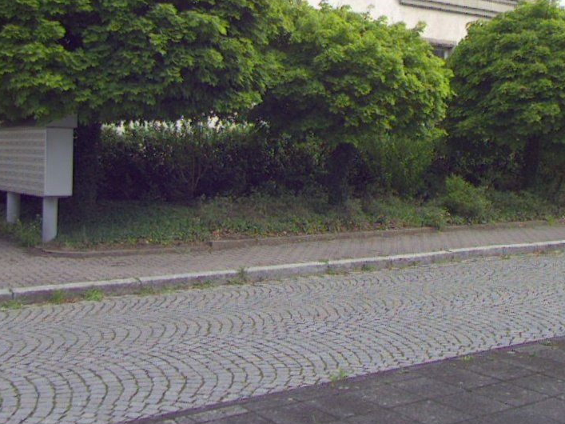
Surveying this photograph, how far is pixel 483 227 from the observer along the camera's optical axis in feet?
48.5

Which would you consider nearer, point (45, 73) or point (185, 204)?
point (45, 73)

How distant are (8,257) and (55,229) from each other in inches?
63.3

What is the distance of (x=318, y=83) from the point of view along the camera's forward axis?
12.7 m

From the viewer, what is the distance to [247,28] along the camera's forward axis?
11.1 metres

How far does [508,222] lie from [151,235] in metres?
7.63

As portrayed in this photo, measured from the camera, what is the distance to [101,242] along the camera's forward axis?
36.3ft

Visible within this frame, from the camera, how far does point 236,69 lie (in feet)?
37.1

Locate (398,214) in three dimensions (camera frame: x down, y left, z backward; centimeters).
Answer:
(3, -208, -1467)

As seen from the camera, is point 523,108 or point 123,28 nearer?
point 123,28

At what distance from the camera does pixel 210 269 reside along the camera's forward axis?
9842 mm

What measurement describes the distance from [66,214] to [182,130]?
3837 mm

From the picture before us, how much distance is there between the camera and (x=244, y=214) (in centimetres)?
1273

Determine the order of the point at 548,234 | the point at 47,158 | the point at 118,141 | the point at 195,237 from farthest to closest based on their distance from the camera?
the point at 118,141, the point at 548,234, the point at 195,237, the point at 47,158

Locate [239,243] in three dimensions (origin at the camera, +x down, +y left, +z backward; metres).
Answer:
(0.45, 0.66, -11.74)

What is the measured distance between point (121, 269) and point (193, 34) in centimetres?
311

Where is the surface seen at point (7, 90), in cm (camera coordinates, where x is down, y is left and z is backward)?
(-155, 371, -1026)

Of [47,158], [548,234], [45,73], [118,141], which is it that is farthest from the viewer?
[118,141]

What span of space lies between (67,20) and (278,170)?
794 centimetres

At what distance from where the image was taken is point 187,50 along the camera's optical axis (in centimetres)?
1019

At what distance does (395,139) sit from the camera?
1712cm

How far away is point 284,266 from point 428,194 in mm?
8757
